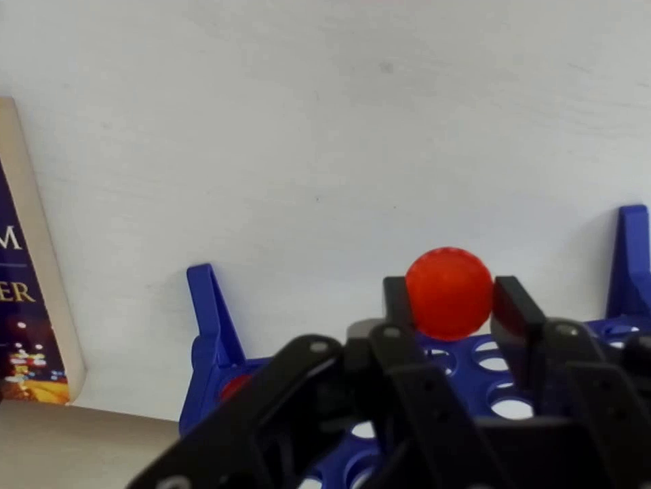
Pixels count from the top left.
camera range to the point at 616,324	10.3 in
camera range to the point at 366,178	11.1 in
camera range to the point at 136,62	10.0 in
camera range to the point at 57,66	10.1 in
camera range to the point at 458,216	11.4 in
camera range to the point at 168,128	10.7 in
